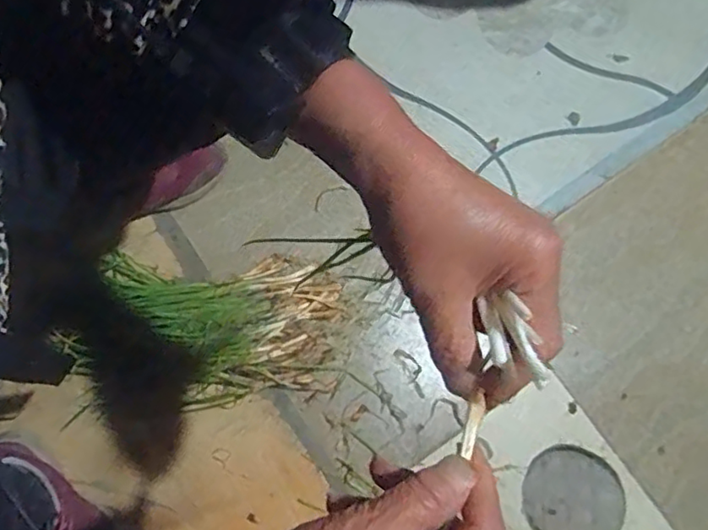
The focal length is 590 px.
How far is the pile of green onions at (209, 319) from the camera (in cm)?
72.9
